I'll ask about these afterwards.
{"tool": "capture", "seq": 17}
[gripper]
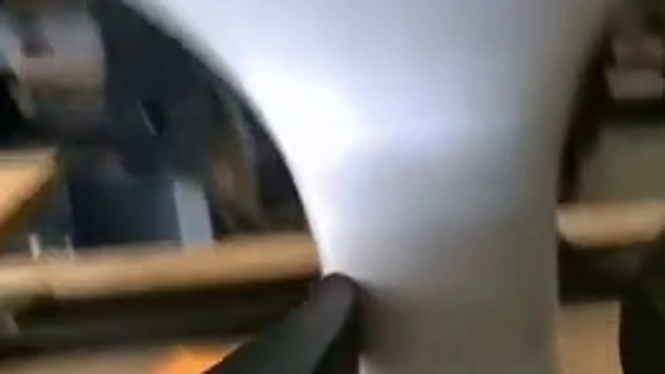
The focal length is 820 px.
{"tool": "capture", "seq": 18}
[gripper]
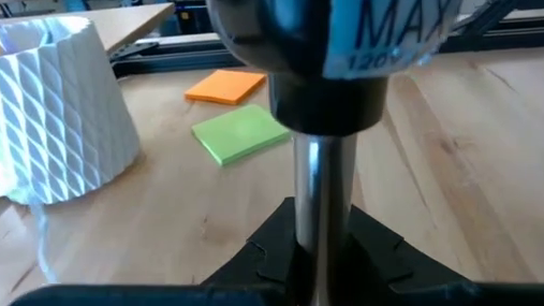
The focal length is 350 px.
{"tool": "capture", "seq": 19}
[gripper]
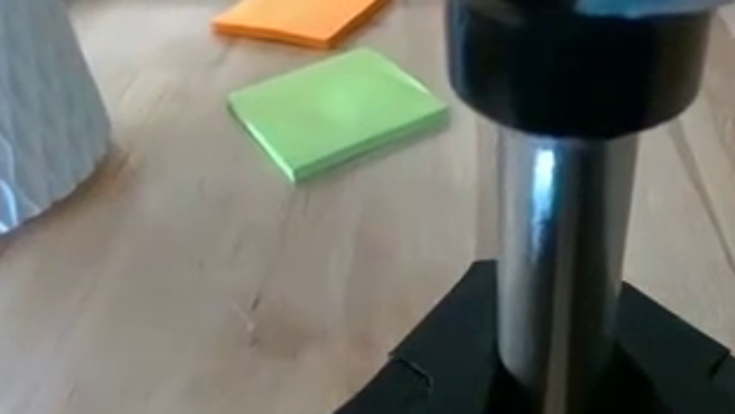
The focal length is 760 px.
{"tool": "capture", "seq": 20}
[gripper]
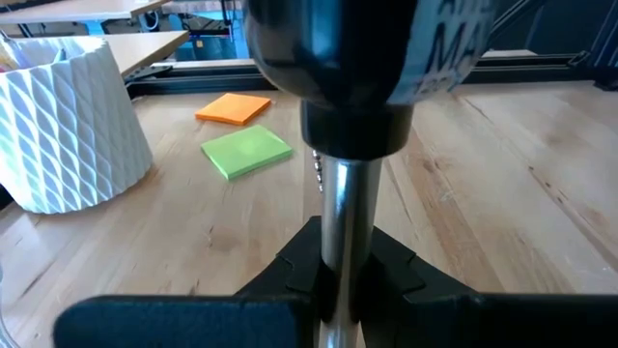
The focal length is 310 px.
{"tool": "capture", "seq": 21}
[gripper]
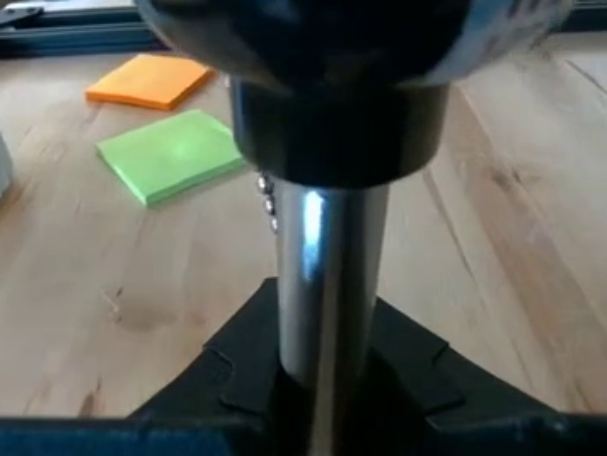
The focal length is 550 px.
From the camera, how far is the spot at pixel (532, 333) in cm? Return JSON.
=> {"value_cm": 23.2}
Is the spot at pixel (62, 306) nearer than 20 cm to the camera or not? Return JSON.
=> {"value": false}
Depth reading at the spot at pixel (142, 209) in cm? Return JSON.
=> {"value_cm": 29.6}
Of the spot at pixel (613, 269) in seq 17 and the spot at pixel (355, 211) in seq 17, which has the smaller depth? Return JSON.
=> {"value": "spot at pixel (355, 211) in seq 17"}
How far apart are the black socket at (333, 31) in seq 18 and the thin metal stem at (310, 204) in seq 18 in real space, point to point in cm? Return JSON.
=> {"value_cm": 3.4}
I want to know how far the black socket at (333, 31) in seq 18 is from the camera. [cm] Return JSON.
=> {"value_cm": 4.7}
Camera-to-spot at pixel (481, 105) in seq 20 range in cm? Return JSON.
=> {"value_cm": 41.0}
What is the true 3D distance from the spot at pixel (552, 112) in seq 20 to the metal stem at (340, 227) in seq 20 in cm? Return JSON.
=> {"value_cm": 45.0}
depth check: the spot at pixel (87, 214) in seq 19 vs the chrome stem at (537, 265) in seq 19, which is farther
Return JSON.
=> {"value": "spot at pixel (87, 214) in seq 19"}
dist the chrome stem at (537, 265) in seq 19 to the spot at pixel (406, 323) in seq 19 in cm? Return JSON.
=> {"value_cm": 18.2}
